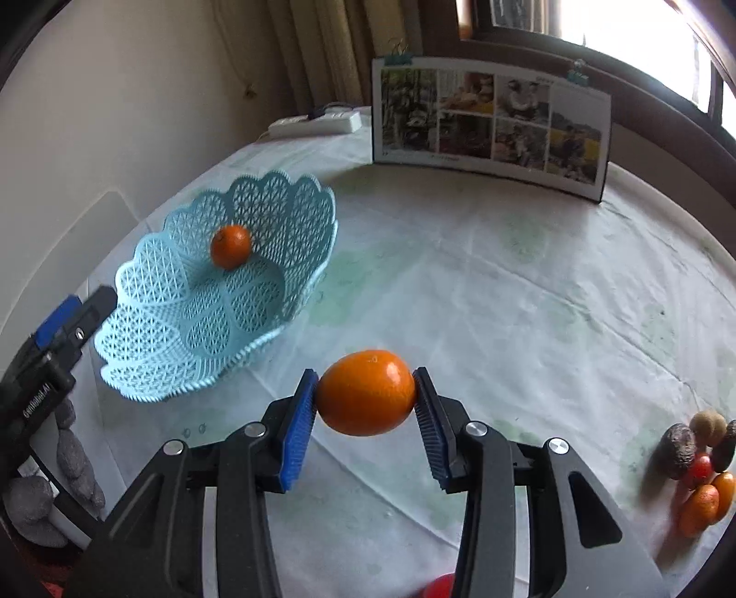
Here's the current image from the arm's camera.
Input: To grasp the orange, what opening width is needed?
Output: 3.9 centimeters
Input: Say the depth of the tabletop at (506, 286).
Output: 18.8 centimeters
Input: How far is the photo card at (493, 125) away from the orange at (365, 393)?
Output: 31.1 centimeters
